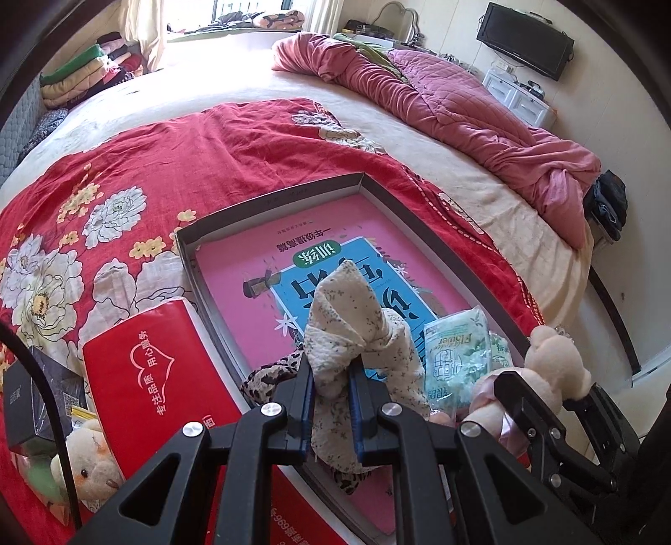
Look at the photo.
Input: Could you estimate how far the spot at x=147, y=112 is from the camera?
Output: 41.5 centimeters
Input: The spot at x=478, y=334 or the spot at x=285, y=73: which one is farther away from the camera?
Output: the spot at x=285, y=73
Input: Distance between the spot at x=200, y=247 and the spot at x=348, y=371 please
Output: 18.4 centimeters
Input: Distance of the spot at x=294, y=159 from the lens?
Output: 31.9 centimeters
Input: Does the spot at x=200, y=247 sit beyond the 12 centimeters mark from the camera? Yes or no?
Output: yes
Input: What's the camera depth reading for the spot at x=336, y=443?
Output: 10.3 centimeters
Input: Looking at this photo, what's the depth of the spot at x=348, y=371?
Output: 10.0 centimeters
